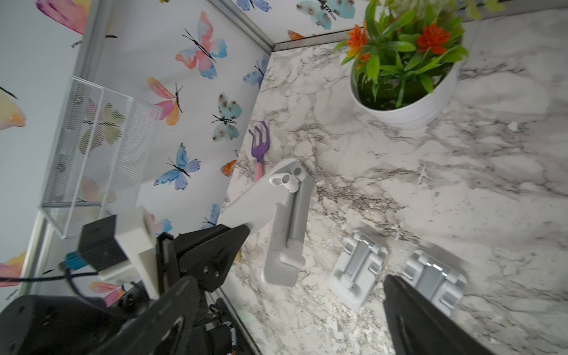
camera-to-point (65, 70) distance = 41.6 cm
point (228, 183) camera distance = 75.0 cm
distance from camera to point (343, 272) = 34.2 cm
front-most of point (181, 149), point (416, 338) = point (416, 338)
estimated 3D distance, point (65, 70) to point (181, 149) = 27.7 cm
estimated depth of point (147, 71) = 50.4 cm
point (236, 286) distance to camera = 56.1 cm
